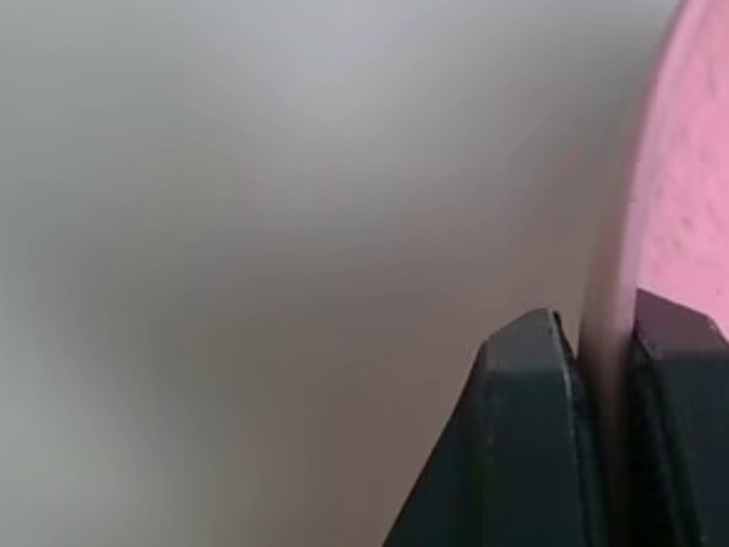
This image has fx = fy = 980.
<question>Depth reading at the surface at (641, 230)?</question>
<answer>8.6 centimeters</answer>
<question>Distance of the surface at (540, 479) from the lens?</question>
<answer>6.6 centimeters</answer>
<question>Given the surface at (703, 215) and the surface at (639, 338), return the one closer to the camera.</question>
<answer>the surface at (639, 338)</answer>
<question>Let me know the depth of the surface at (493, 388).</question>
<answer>7.3 centimeters</answer>
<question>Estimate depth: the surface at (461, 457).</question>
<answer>7.1 centimeters</answer>
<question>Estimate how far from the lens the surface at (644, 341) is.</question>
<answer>7.7 centimeters</answer>
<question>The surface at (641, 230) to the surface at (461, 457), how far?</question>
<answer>3.0 centimeters</answer>
